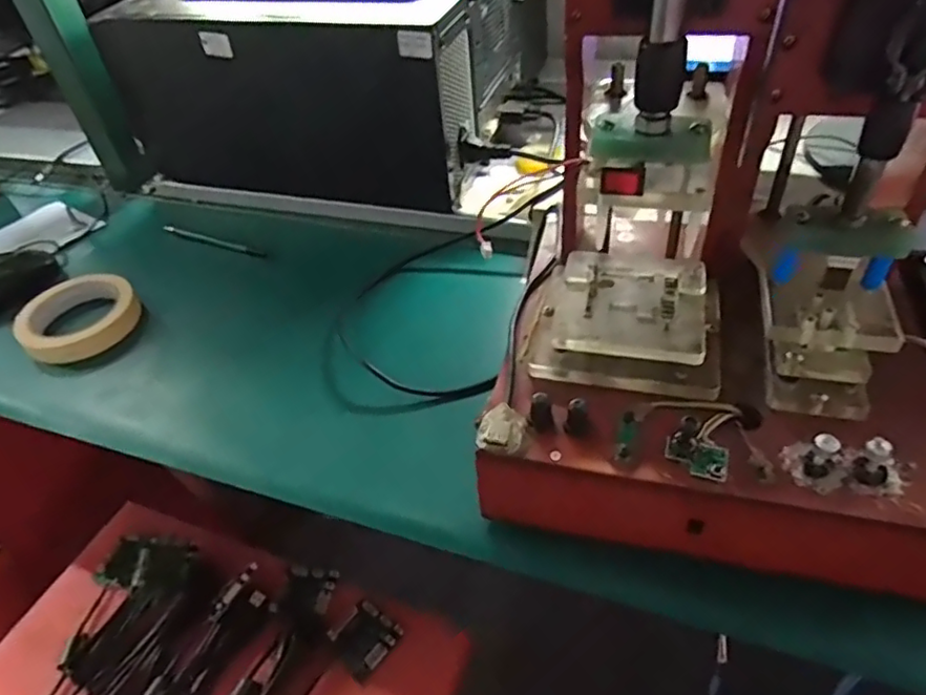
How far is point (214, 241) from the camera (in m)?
0.678
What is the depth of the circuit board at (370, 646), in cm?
61.2
